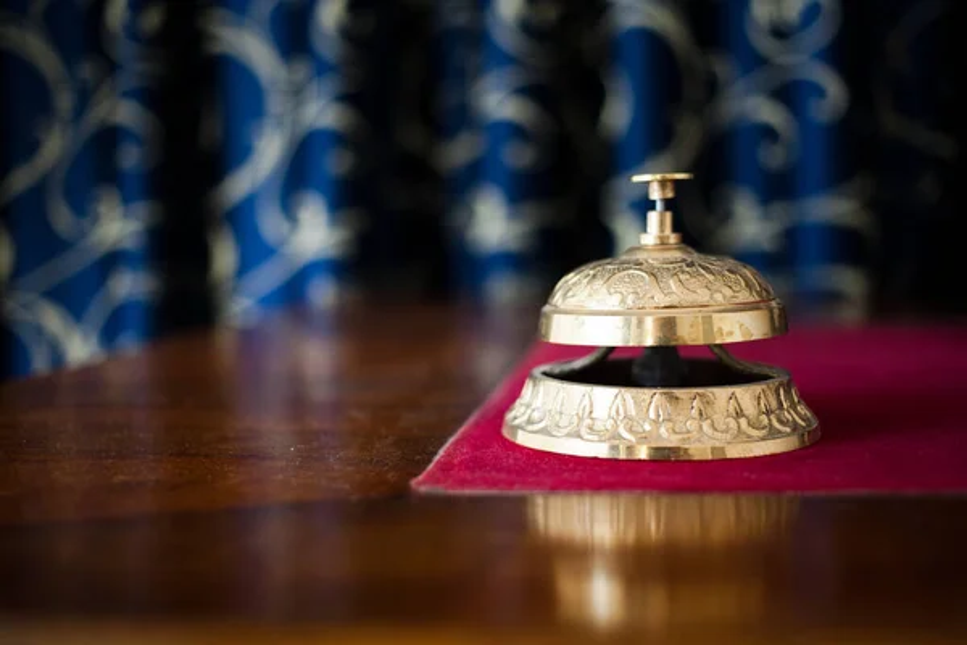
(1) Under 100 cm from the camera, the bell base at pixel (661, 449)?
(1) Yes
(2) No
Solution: (1)
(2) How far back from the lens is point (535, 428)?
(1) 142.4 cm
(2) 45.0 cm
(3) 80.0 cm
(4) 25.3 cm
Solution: (2)
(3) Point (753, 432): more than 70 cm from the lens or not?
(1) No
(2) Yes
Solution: (1)
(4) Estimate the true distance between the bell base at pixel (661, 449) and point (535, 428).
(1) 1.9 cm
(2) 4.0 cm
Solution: (2)
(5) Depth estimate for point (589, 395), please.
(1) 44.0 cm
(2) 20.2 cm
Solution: (1)
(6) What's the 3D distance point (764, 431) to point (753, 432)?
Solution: 0.3 cm.
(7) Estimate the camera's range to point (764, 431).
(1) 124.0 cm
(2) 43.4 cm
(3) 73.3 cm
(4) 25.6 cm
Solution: (2)
